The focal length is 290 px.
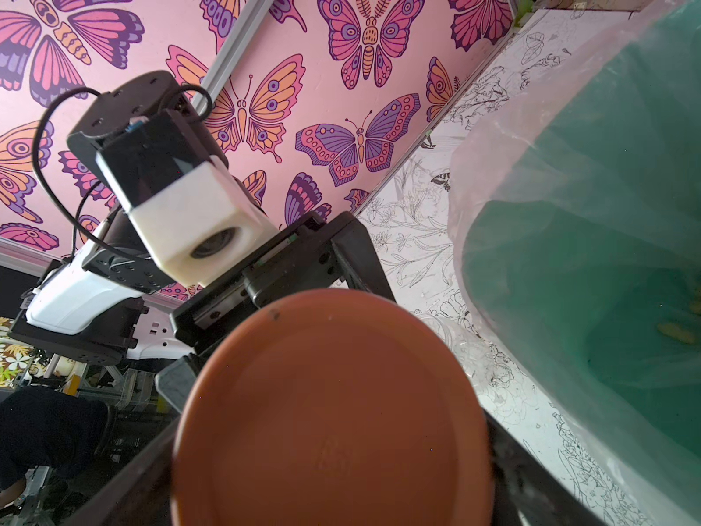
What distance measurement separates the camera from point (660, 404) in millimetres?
292

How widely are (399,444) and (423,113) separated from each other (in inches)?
29.68

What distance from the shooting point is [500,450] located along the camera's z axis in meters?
0.079

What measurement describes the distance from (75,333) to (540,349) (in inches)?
18.25

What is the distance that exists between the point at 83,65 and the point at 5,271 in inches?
17.18

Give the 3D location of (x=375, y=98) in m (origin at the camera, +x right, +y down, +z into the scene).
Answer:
(0.053, -0.336, 0.648)

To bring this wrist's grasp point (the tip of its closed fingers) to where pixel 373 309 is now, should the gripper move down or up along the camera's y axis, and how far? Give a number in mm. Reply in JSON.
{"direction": "up", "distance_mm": 38}

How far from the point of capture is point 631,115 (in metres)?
0.191

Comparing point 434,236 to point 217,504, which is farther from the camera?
point 434,236

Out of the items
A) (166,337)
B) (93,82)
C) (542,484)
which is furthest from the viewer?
(93,82)

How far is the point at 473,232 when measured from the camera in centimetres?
19.8

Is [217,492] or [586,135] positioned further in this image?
[586,135]

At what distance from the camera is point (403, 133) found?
72.0cm

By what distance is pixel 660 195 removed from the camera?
0.221 meters

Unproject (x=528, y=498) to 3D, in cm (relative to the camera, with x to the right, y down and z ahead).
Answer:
(3.9, 4.9, 7.0)

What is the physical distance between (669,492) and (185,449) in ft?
0.524

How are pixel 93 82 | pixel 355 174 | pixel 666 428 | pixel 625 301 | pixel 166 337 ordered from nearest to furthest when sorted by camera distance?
pixel 666 428, pixel 625 301, pixel 166 337, pixel 93 82, pixel 355 174

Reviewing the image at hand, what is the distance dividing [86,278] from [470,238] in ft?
1.024

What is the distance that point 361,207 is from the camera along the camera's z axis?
0.762m

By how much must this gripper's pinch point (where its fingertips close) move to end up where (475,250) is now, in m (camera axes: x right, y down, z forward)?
(0.086, -0.057, 0.102)

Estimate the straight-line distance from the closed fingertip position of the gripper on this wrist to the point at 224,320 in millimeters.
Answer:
88

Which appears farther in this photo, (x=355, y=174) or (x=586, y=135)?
(x=355, y=174)

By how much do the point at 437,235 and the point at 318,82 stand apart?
0.369m

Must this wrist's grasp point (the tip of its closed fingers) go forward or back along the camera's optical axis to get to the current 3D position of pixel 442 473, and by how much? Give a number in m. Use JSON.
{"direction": "back", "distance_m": 0.021}

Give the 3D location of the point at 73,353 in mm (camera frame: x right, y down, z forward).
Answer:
(-351, 107, 353)

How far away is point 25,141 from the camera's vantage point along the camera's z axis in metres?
0.479

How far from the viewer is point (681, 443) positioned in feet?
0.905
